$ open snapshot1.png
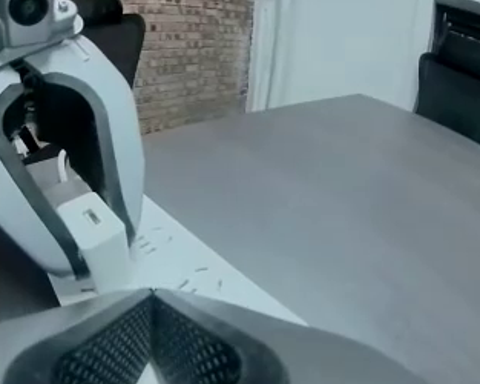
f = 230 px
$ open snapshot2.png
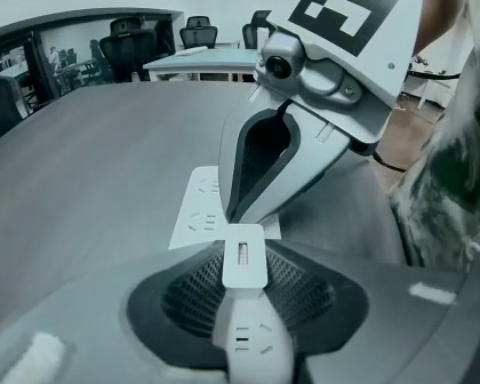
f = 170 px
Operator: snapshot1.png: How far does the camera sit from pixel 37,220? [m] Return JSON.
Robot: {"result_m": 0.08}
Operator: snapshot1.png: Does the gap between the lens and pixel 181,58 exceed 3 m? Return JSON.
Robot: {"result": false}
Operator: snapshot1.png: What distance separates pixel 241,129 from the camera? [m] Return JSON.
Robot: {"result_m": 0.37}
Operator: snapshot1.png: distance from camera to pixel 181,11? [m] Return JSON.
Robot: {"result_m": 1.24}
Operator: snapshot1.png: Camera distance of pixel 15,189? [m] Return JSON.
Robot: {"result_m": 0.07}
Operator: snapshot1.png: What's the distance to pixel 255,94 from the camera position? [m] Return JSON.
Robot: {"result_m": 1.70}
